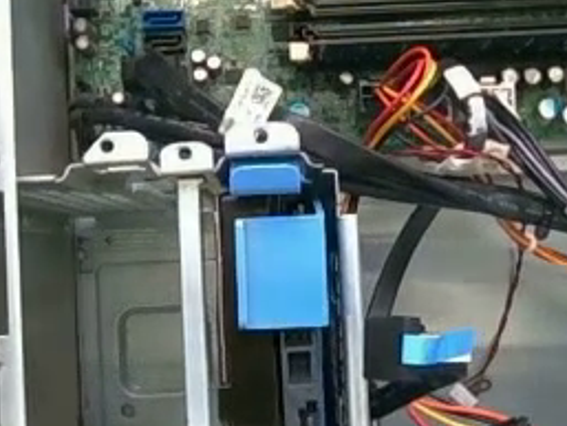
The spot at (100, 250) and the disk near (309, 389) differ in depth, and the closer of them is the disk near (309, 389).
The real-world distance between the spot at (565, 292) and the disk near (309, 389) is approximately 0.19 meters.
Looking through the camera, the spot at (27, 32) is about 0.29 meters away.
The range from the camera to the spot at (565, 292) is 0.36 meters.
Taking depth into account, the spot at (415, 5) and the blue flat connector near (431, 347) are 0.19 meters apart.
